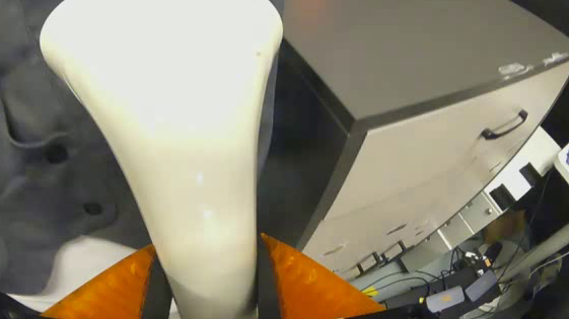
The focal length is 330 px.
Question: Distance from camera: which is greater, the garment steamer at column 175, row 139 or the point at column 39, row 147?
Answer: point at column 39, row 147

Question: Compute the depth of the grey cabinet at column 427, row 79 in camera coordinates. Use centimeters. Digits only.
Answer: 25.5

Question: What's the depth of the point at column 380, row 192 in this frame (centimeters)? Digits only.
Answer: 35.5

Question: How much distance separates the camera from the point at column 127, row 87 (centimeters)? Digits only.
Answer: 10.1

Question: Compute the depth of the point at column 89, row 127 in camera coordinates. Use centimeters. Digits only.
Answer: 20.7

